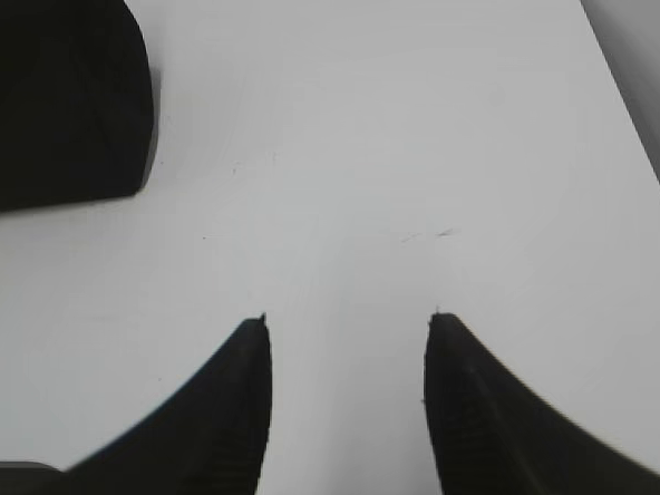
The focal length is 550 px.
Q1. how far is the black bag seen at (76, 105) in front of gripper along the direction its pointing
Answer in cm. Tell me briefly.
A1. Still 25.5 cm.

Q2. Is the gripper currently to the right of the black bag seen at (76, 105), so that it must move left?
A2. Yes.

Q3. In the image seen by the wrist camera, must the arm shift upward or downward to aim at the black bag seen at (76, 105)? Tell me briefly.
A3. Up, in the camera frame.

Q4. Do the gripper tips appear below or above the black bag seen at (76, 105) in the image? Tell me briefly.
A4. The gripper tips appear below the black bag seen at (76, 105) in the image.

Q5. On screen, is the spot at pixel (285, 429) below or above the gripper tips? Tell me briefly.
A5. The spot at pixel (285, 429) appears below the gripper tips in the image.

